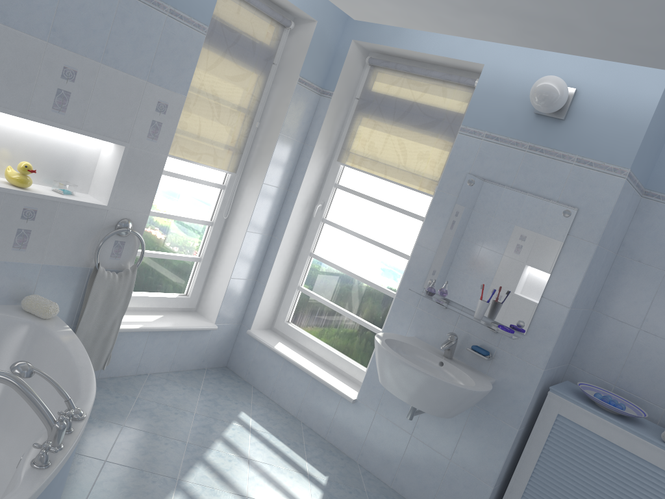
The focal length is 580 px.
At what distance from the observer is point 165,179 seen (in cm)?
340

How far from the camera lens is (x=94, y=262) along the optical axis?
3.01 m

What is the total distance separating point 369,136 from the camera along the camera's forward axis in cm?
380

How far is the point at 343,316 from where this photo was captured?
3825 millimetres

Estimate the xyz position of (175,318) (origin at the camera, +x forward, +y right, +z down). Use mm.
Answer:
(3702, -1008, 445)

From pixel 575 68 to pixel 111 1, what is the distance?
2254 millimetres

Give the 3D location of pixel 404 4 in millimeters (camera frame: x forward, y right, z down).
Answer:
(2675, 336, -1136)

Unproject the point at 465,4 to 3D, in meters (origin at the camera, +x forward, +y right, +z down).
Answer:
(2.39, 0.55, -1.02)

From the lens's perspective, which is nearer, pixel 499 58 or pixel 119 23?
pixel 119 23

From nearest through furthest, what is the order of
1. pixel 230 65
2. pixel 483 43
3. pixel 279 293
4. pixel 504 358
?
pixel 504 358, pixel 483 43, pixel 230 65, pixel 279 293

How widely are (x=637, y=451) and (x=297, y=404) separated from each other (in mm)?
1942

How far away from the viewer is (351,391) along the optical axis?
3.55 metres

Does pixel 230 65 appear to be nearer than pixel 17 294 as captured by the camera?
No

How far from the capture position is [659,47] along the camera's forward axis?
2.11m

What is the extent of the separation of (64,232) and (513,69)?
246cm

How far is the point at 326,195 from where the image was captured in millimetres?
3982

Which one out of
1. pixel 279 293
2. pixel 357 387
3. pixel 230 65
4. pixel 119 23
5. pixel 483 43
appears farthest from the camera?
pixel 279 293

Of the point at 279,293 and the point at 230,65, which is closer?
the point at 230,65

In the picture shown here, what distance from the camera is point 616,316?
314cm

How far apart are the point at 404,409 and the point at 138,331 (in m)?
1.60

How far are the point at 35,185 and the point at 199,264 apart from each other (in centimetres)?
124

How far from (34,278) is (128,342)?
75 cm

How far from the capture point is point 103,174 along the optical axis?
9.81 ft
